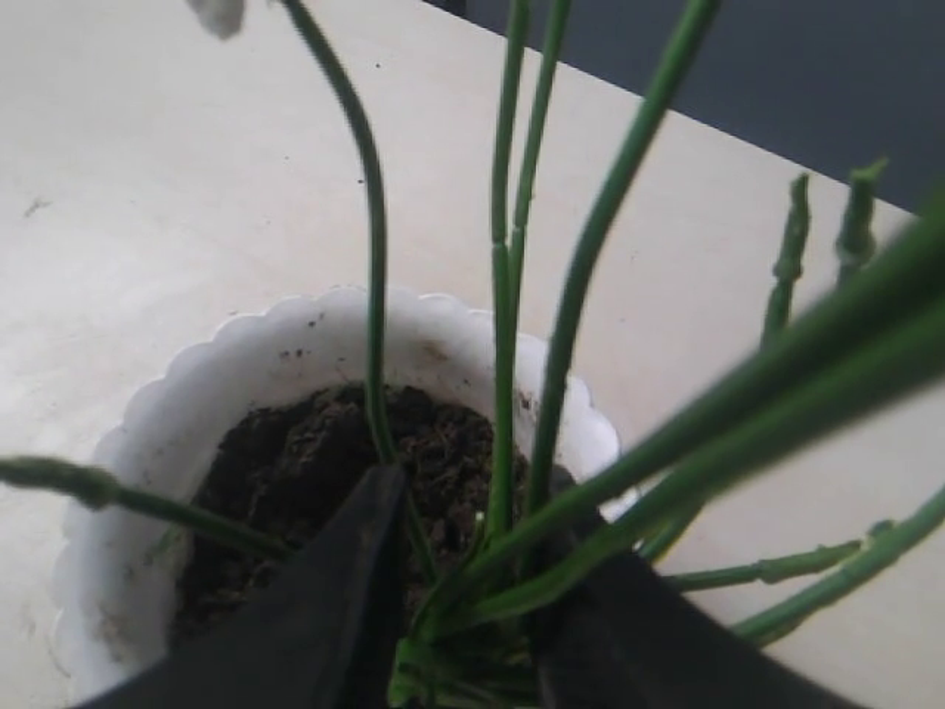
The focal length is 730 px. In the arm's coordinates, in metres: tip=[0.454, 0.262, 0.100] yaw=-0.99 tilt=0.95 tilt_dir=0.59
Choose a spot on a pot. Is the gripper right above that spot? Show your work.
Pot: pixel (297, 334)
Going straight down, the gripper lands at: (465, 655)
Gap right in the picture ~ -0.046 m
Gap up in the picture ~ 0.066 m
Picture right, in the arm's axes = (cos(yaw), sin(yaw)) = (cos(-0.99), sin(-0.99)) = (0.549, -0.836)
Picture up, in the arm's axes = (-sin(yaw), cos(yaw)) = (0.836, 0.549)
Move = gap right * picture right + gap up * picture up = -0.046 * (0.549, -0.836) + 0.066 * (0.836, 0.549) = (0.030, 0.075) m
New position = tip + move = (0.454, 0.262) + (0.030, 0.075) = (0.484, 0.337) m
Length of the move = sqrt(0.030**2 + 0.075**2) = 0.081 m
Lined up (within 0.02 m)? 0.081 >= 0.02, so no
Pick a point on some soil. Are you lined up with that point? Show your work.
Soil: pixel (318, 474)
Going straight down, the gripper lands at: (465, 655)
Gap right in the picture ~ -0.040 m
Gap up in the picture ~ 0.036 m
Picture right, in the arm's axes = (cos(yaw), sin(yaw)) = (cos(-0.99), sin(-0.99)) = (0.549, -0.836)
Picture up, in the arm's axes = (-sin(yaw), cos(yaw)) = (0.836, 0.549)
Move = gap right * picture right + gap up * picture up = -0.040 * (0.549, -0.836) + 0.036 * (0.836, 0.549) = (0.008, 0.053) m
New position = tip + move = (0.454, 0.262) + (0.008, 0.053) = (0.462, 0.315) m
Length of the move = sqrt(0.008**2 + 0.053**2) = 0.054 m
Lined up (within 0.02 m)? 0.054 >= 0.02, so no
